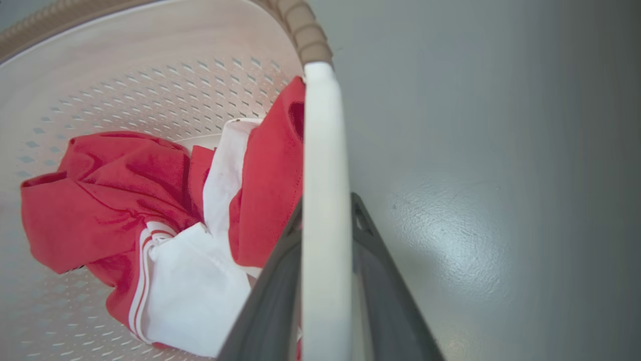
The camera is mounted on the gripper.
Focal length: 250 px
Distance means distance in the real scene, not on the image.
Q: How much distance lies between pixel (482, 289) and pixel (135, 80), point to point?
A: around 335 mm
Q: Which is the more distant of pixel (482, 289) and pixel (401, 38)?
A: pixel (401, 38)
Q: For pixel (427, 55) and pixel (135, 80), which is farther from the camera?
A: pixel (427, 55)
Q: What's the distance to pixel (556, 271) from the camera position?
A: around 204 mm
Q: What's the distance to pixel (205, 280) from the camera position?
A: around 164 mm
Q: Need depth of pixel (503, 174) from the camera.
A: around 233 mm
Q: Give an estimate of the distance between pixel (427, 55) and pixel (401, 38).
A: around 39 mm
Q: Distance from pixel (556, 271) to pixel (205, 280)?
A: around 285 mm
